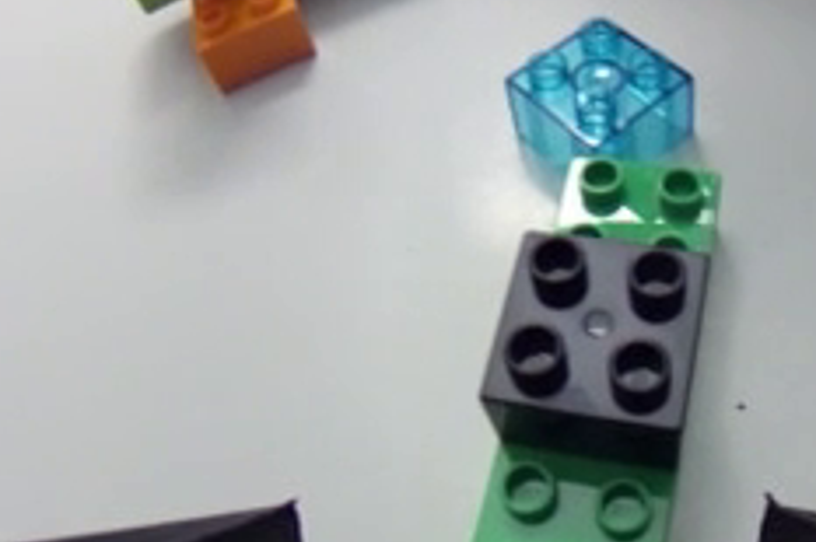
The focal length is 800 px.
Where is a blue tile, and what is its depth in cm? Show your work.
Location: (597, 96)
Edges: (508, 95), (690, 83)
Size in the image = √((690 − 508)² + (95 − 83)²) = 182 px
Real size ≈ 4.1 cm
Distance from the camera = focal length × real size / size in the image = 800 × 4.1 / 182 = 18.0 cm
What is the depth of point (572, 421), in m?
0.119
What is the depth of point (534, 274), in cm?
12.5
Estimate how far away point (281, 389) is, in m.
0.168
